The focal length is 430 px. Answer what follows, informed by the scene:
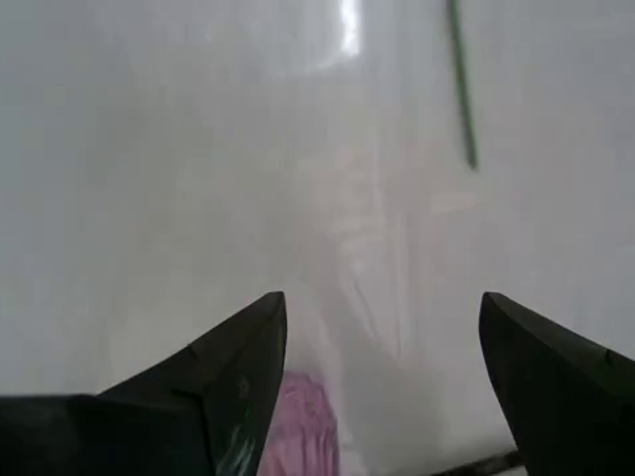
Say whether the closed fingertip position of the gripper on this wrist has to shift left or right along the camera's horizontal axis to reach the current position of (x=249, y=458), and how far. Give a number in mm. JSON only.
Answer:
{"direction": "left", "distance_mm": 30}

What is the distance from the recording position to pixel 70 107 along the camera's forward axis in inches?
7.99

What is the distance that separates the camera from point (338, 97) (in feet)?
0.733

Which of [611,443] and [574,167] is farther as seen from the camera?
[574,167]

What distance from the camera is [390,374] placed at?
0.993 feet

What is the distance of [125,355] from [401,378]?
18.3cm

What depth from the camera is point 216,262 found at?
0.245m

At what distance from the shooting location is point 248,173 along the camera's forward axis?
23.0 cm

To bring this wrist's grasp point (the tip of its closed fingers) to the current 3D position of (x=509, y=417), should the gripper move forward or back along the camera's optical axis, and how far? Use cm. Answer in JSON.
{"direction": "back", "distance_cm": 2.1}

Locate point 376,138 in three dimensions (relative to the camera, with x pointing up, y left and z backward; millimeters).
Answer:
(55, -33, -235)

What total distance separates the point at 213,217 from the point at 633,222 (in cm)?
29.0

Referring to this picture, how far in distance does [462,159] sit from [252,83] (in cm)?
12.7

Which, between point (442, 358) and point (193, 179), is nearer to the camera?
point (193, 179)

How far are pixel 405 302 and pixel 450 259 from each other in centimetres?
4.0

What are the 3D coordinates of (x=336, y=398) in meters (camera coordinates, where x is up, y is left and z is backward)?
(-0.113, -0.014, -0.301)

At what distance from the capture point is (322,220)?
24.7 cm

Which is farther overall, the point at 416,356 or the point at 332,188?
the point at 416,356

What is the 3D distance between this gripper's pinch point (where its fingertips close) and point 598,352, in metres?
0.048

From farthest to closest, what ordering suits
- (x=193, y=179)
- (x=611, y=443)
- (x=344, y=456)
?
(x=344, y=456), (x=193, y=179), (x=611, y=443)

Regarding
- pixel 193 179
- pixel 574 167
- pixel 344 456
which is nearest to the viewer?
pixel 193 179

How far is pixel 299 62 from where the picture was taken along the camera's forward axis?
8.41 inches

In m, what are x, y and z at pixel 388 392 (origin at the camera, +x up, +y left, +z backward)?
(-0.112, -0.052, -0.308)

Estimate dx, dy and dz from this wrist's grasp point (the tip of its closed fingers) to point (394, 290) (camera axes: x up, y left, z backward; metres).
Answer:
(-0.014, -0.033, -0.168)

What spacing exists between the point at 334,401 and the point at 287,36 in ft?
0.765

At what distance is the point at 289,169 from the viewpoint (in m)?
0.233

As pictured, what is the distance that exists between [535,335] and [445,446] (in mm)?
314

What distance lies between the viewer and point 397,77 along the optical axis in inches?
8.86
